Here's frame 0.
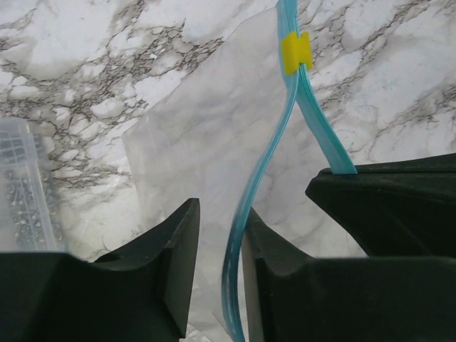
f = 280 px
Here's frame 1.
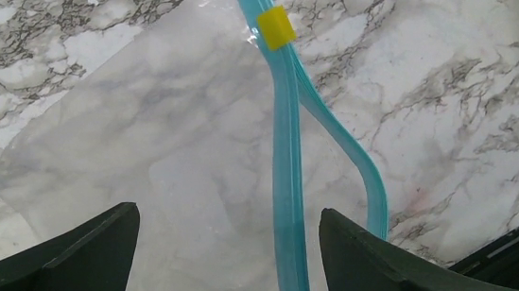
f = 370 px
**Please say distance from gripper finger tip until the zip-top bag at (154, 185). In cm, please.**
About 20.3 cm

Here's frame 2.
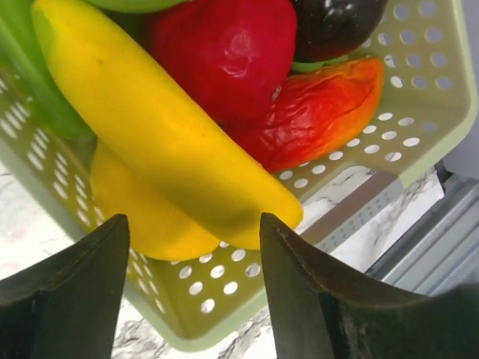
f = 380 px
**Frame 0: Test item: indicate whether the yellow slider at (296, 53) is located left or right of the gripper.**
Right

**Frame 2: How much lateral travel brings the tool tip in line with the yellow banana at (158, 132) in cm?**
1.2 cm to the left

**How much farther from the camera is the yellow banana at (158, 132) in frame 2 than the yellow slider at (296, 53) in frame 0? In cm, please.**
2.7 cm

